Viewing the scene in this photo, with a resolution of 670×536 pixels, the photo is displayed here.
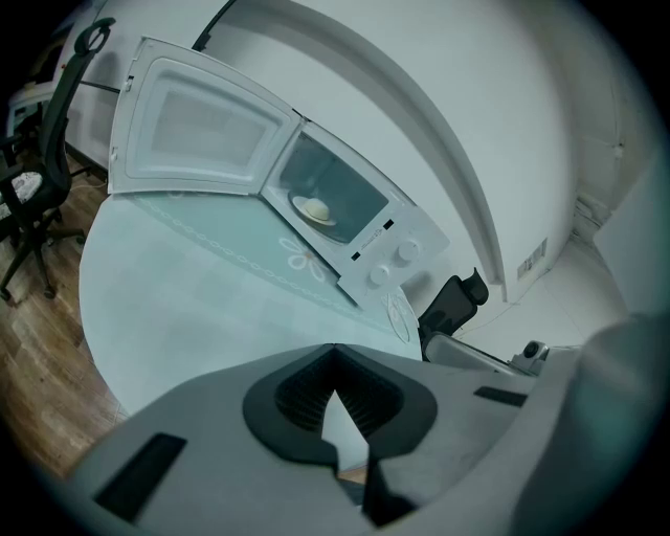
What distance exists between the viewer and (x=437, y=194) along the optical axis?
832mm

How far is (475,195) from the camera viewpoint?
2.638 feet

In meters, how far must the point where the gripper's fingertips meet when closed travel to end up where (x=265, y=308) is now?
0.171

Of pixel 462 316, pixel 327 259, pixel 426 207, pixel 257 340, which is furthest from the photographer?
pixel 462 316

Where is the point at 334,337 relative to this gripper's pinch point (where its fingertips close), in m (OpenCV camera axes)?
(-0.010, 0.079, 0.175)

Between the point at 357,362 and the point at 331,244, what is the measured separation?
35.3 cm

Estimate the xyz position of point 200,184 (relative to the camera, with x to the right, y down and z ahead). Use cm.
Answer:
(-28.9, -17.9, 25.4)

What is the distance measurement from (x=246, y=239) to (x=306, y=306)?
0.183 metres

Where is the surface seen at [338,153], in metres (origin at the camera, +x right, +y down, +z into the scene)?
(0.007, -0.257, 0.308)

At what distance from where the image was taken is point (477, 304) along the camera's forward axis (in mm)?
1025

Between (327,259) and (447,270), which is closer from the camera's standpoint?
(327,259)

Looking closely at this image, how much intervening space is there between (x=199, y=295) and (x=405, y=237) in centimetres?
35.2

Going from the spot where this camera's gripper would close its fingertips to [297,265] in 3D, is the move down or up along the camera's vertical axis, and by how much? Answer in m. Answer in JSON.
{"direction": "up", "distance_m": 0.060}

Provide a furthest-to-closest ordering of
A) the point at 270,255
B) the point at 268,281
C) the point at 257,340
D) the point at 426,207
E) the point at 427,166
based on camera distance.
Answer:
the point at 426,207 > the point at 427,166 > the point at 270,255 > the point at 268,281 > the point at 257,340

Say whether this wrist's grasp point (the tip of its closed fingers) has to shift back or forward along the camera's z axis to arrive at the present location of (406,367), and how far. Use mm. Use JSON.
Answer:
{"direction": "back", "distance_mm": 41}

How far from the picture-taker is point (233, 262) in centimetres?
24.4

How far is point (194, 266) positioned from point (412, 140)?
104.6 cm

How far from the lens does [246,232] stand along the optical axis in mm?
307

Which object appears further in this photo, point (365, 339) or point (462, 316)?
point (462, 316)

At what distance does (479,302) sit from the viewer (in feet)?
3.319

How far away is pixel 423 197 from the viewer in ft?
2.773

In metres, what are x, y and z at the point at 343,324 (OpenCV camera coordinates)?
(0.018, 0.119, 0.326)

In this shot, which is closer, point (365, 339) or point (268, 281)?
point (268, 281)

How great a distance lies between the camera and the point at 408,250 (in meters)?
0.278

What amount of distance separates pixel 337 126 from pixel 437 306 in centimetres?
128.4

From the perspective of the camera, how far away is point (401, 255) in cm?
28.7

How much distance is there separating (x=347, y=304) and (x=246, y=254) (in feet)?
0.813
